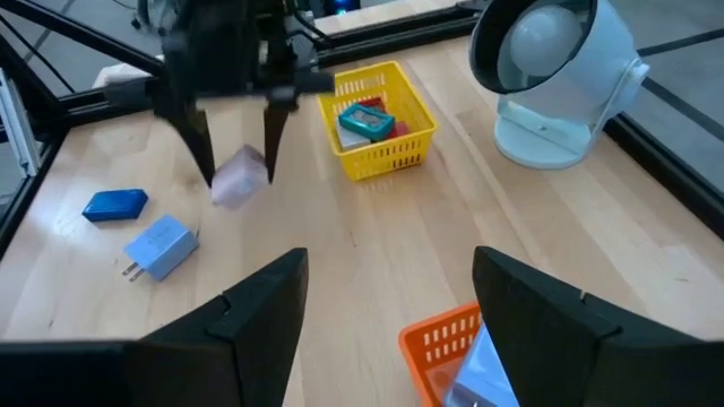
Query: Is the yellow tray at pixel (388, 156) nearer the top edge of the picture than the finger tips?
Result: Yes.
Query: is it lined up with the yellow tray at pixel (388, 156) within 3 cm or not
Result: No.
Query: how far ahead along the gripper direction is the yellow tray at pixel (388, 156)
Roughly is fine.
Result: 11 in along the approach axis.
